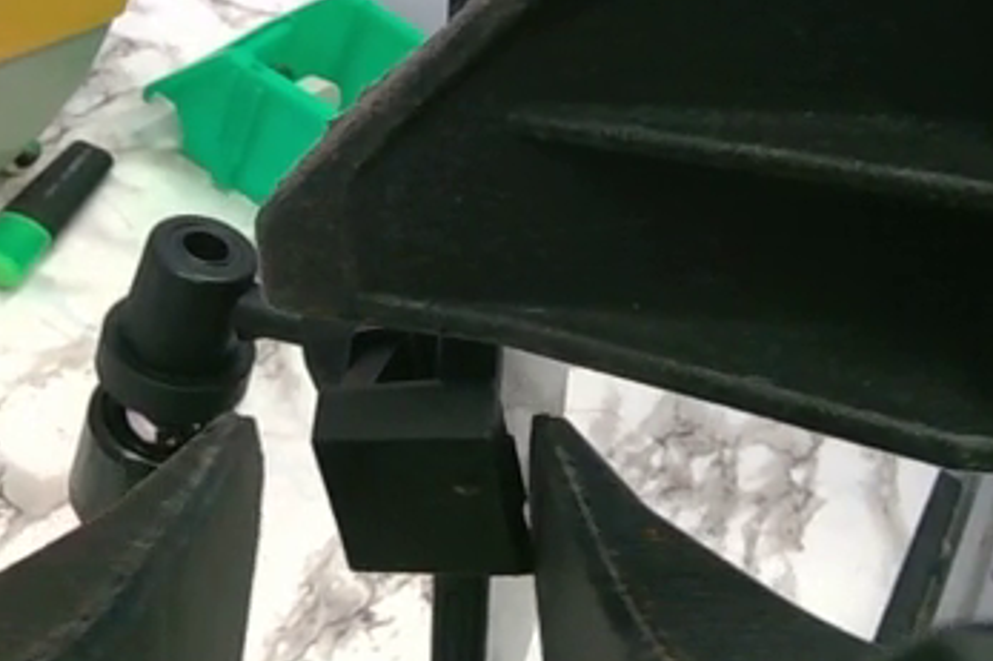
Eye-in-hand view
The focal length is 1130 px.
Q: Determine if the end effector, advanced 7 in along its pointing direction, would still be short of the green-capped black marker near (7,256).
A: yes
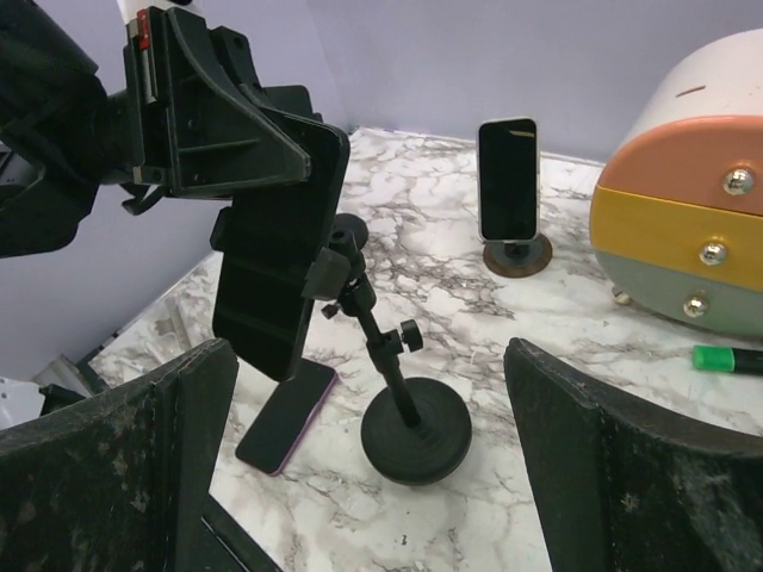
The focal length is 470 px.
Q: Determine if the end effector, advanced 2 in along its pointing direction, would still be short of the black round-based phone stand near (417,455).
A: yes
